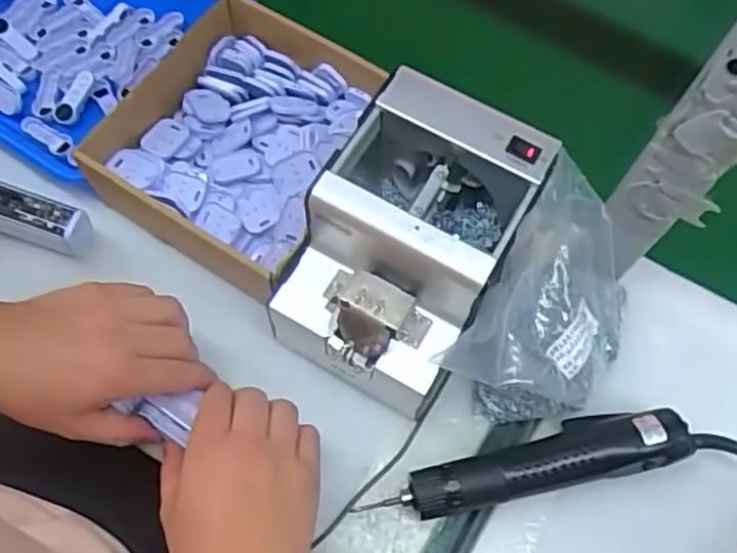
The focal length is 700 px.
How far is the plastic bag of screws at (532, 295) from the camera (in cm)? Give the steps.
Edge pixels: (601, 201), (479, 414)
Real span across the line of sight ~ 16.8 cm
Apparent span = sqrt((601 - 479)**2 + (414 - 201)**2) = 245 px
Depth = focal length * real span / apparent span = 700 * 16.8 / 245 = 48.0 cm
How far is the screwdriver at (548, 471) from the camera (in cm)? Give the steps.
Edge pixels: (357, 507), (688, 430)
Real span across the line of sight ~ 23.9 cm
Apparent span = sqrt((688 - 357)**2 + (507 - 430)**2) = 340 px
Depth = focal length * real span / apparent span = 700 * 23.9 / 340 = 49.2 cm
